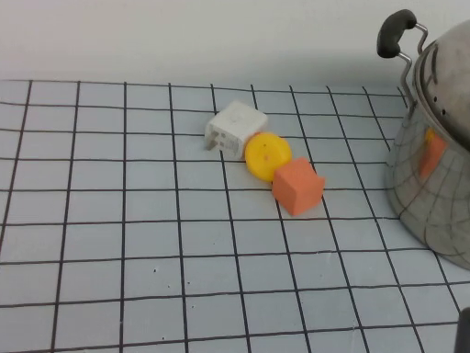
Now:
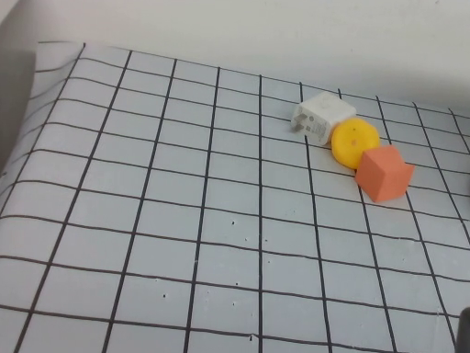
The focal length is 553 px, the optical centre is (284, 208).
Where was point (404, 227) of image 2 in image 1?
[321, 239]
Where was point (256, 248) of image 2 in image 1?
[179, 294]
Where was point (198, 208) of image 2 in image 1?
[119, 260]
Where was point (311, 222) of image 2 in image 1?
[231, 253]
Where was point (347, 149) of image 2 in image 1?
[261, 165]
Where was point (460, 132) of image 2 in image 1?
[374, 114]
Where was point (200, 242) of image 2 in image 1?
[124, 299]
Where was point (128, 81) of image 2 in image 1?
[31, 121]
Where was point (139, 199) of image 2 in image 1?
[58, 262]
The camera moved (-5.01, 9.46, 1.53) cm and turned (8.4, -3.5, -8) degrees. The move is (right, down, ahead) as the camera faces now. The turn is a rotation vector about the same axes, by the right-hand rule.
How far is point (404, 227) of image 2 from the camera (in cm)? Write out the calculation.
Same point in image 1: (321, 239)
Lens distortion: small
Without the rotation = (321, 239) rotated by (-8.4, 3.5, 8) degrees = (346, 329)
Parallax in y = 329 - 227 = 102 px
Pixels from centre = 329 - 208 = 121 px
Depth = (focal length * move down - pixels from centre * move ahead) / parallax = (553 * 9.46 - 121 * 1.53) / 102 = (5231.38 - 185.13) / 102 = 5046.25 / 102 = 49.5 cm
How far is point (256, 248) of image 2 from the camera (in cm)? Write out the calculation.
Same point in image 1: (179, 294)
Lens distortion: small
Without the rotation = (179, 294) rotated by (-8.4, 3.5, 8) degrees = (194, 364)
Parallax in y = 364 - 248 = 116 px
Pixels from centre = 364 - 208 = 156 px
Depth = (focal length * move down - pixels from centre * move ahead) / parallax = (553 * 9.46 - 156 * 1.53) / 116 = (5231.38 - 238.68) / 116 = 4992.7 / 116 = 43.0 cm
